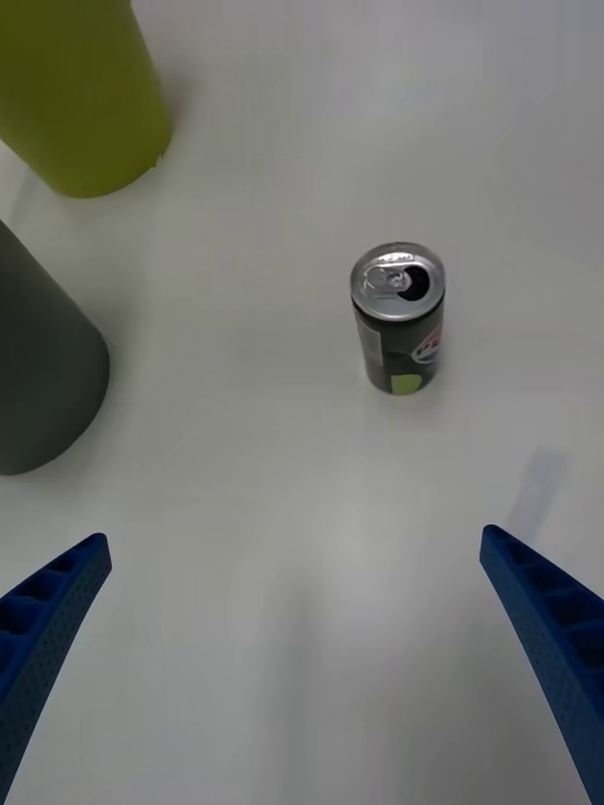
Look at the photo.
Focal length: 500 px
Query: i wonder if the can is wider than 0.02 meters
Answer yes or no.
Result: Yes
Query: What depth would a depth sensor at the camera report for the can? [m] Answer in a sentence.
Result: The camera is 0.266 meters from the can.
